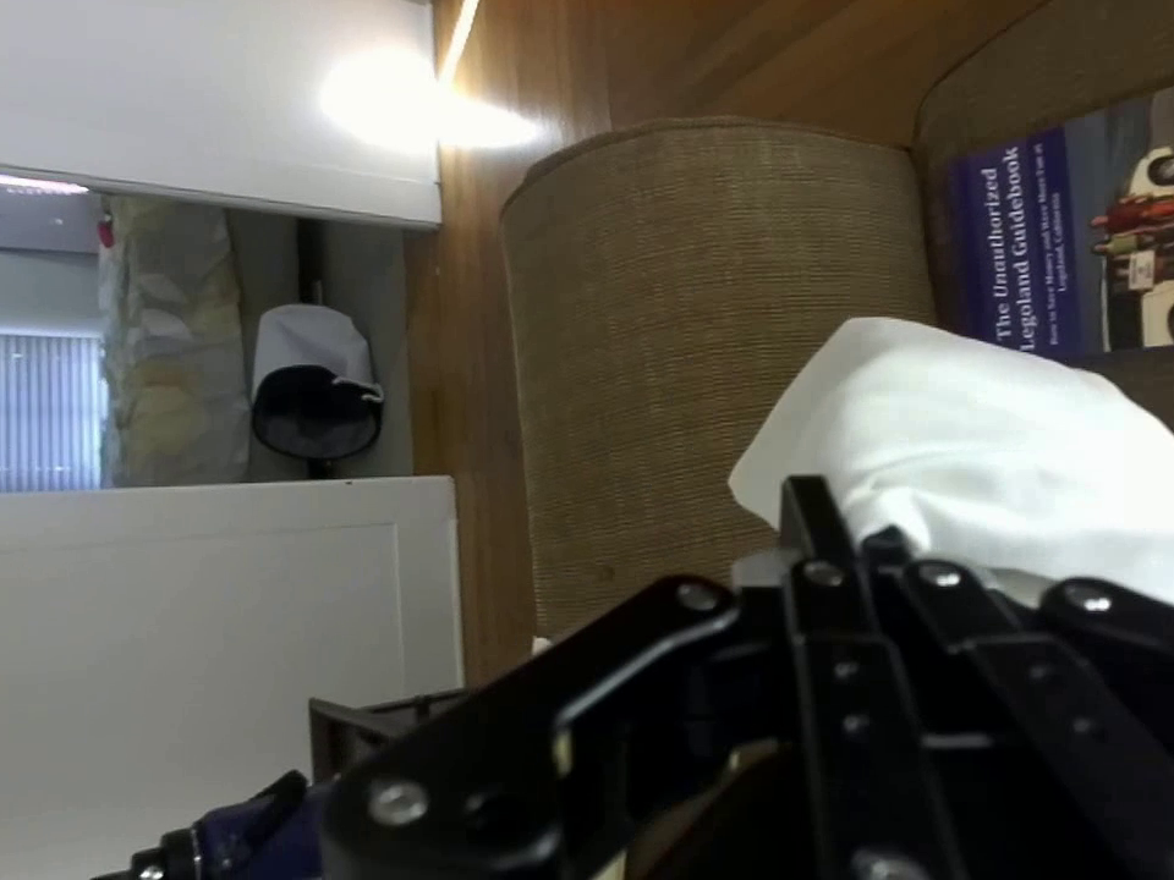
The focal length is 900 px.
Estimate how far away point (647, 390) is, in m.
0.628
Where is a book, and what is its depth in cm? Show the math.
Pixel: (1151, 227)
Endpoints: (1137, 99), (1162, 345)
Span in pixels = √((1162 - 1137)² + (345 - 99)²) = 247 px
Real span ≈ 15.6 cm
Depth = focal length · real span / span in pixels = 900 · 15.6 / 247 = 56.8 cm
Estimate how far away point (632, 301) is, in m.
0.640
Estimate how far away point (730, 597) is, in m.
0.123
